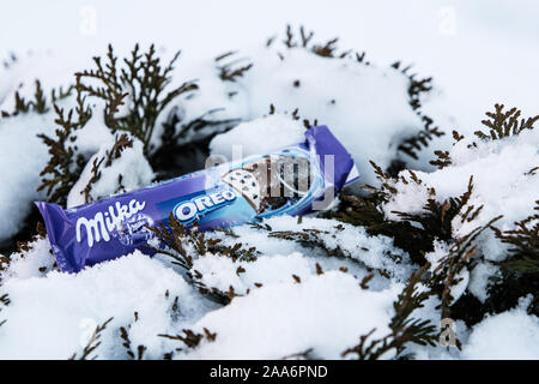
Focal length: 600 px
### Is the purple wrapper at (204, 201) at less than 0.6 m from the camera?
yes

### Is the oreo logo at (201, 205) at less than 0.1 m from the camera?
no

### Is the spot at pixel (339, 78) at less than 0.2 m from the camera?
no

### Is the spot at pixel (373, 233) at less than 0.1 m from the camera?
no

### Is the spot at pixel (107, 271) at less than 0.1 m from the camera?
no

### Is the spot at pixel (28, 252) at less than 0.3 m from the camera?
yes

